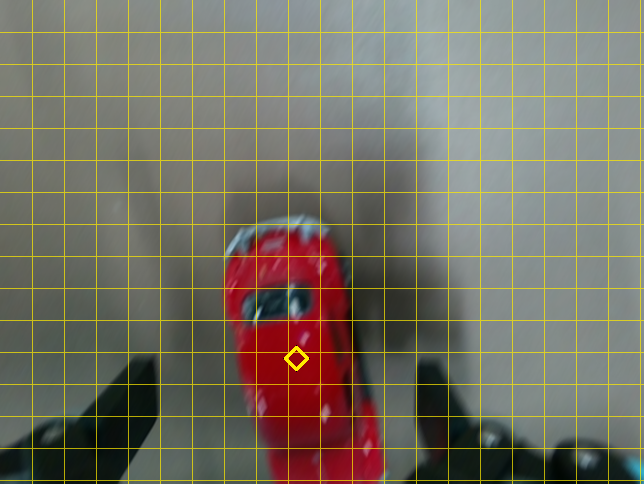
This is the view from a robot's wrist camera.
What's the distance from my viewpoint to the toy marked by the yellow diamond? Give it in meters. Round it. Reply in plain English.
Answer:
0.14m, roughly.
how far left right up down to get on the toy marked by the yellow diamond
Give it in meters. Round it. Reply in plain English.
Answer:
Roughly 0.00m right and 0.02m up.
